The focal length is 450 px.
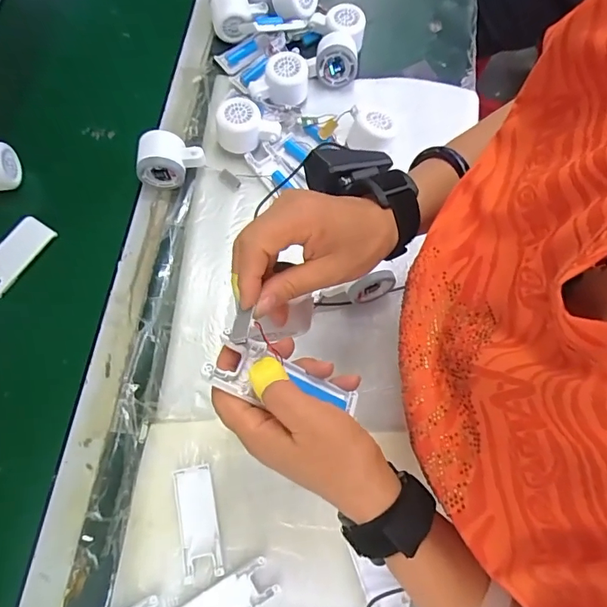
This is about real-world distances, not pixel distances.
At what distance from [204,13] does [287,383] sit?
641 millimetres

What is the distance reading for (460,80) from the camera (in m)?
0.673

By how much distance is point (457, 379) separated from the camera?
0.259 m

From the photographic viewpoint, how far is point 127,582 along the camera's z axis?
448mm

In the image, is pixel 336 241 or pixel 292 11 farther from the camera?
pixel 292 11

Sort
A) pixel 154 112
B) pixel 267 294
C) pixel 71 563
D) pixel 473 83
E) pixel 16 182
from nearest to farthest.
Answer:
pixel 267 294 < pixel 71 563 < pixel 16 182 < pixel 473 83 < pixel 154 112

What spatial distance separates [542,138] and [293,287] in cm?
16.8

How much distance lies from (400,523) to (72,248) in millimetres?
530

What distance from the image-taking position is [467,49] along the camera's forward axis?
0.704m

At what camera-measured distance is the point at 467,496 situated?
9.39 inches

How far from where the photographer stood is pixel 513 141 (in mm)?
271

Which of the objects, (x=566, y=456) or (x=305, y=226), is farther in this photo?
(x=305, y=226)

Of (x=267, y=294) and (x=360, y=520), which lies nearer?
(x=360, y=520)

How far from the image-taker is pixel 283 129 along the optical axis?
24.54 inches

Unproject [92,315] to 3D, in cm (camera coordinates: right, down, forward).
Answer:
(-27.4, 1.5, 58.6)

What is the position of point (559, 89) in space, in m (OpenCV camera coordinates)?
(0.133, -0.112, 0.236)

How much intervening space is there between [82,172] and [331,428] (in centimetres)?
56.3

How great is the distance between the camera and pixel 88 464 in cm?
49.9

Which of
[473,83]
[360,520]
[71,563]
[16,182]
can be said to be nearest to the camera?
[360,520]

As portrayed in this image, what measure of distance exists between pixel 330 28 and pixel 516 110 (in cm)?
50.0

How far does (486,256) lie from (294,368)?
0.146 meters

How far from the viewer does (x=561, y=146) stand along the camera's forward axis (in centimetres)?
23.6

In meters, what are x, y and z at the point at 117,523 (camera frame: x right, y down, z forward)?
(-0.195, 0.231, 0.475)
